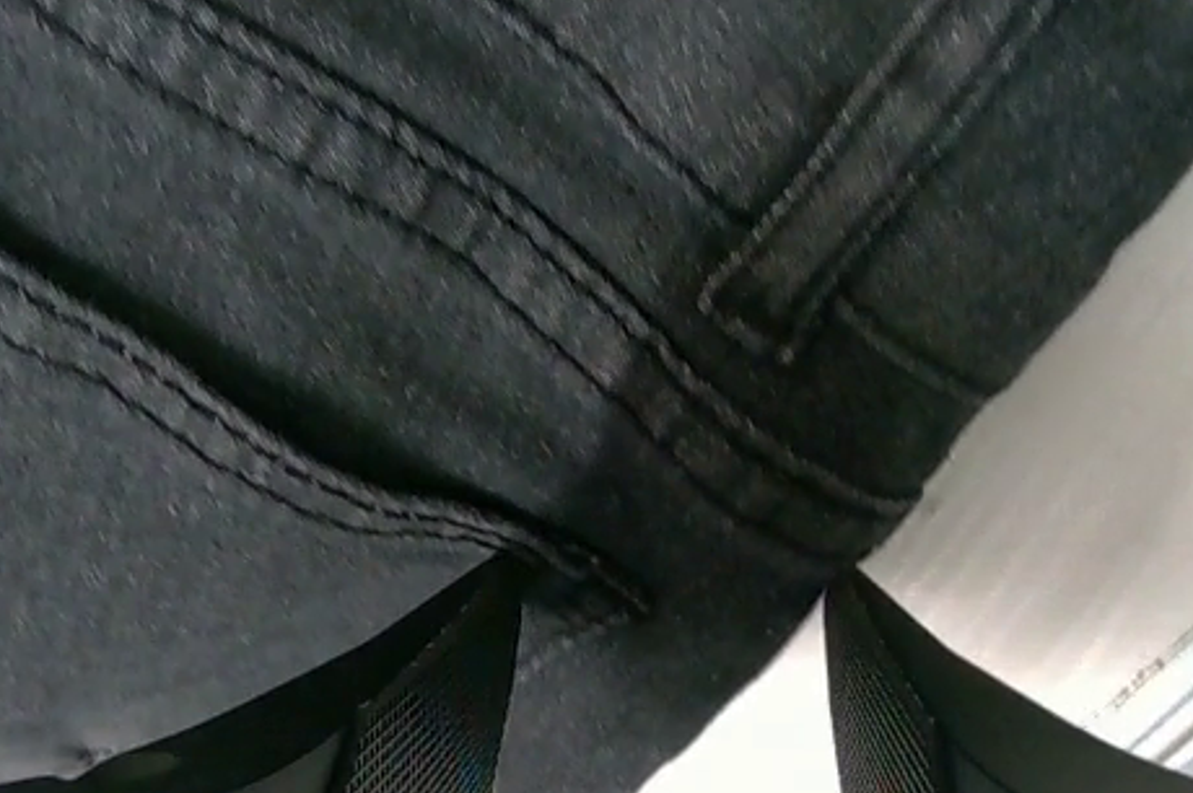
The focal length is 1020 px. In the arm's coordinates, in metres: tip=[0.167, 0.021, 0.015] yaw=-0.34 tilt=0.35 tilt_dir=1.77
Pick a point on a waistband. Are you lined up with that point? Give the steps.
Waistband: at (994, 278)
Spot straight below the gripper: (668, 587)
Gap right in the image ≈ 0.039 m
Gap up in the image ≈ 0.053 m
Image right, in the arm's axes = (cos(yaw), sin(yaw)) = (cos(-0.34), sin(-0.34)) = (0.943, -0.333)
Image up, in the arm's axes = (-sin(yaw), cos(yaw)) = (0.333, 0.943)
Move = gap right · image right + gap up · image up = 0.039 · (0.943, -0.333) + 0.053 · (0.333, 0.943) = (0.054, 0.037) m
Target = tip + move = (0.167, 0.021) + (0.054, 0.037) = (0.221, 0.058) m
Length of the move = √(0.054² + 0.037²) = 0.065 m
Lined up (within 0.02 m)? 0.065 ≥ 0.02, so no
